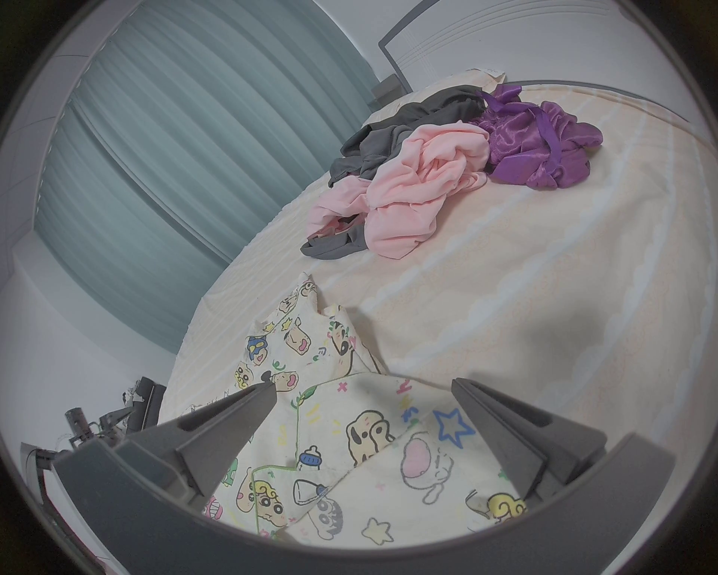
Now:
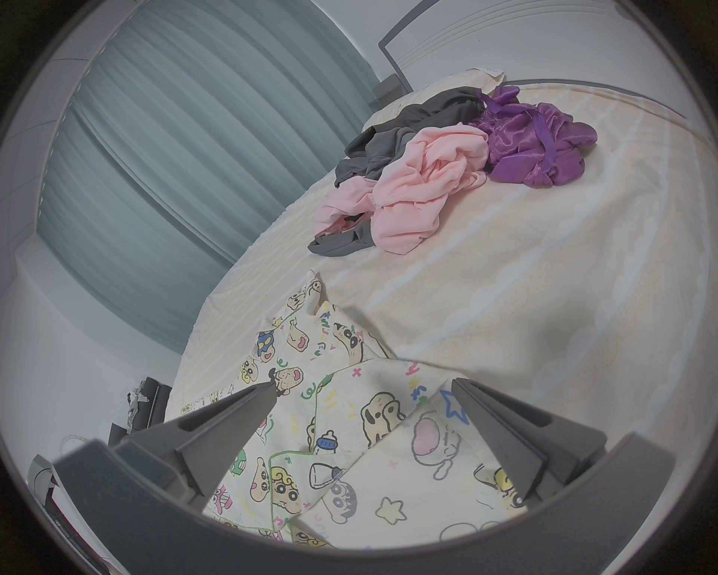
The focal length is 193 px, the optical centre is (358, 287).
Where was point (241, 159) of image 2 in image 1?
[238, 158]
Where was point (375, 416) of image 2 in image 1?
[361, 435]
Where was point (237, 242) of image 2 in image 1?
[234, 243]
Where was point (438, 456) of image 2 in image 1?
[429, 479]
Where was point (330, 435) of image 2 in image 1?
[313, 450]
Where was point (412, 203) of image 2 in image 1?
[408, 205]
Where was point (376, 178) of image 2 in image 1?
[370, 177]
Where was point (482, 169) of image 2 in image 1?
[483, 169]
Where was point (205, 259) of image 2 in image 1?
[201, 259]
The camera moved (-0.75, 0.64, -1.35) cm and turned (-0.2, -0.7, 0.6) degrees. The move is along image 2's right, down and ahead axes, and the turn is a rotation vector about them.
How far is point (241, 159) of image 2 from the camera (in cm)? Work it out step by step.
Match in image 1: (238, 158)
Lens distortion: too large to triangulate
Depth by eye ≈ 102.7 cm
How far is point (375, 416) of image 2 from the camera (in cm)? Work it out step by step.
Match in image 1: (361, 435)
Lens distortion: too large to triangulate
Depth by eye ≈ 12.4 cm
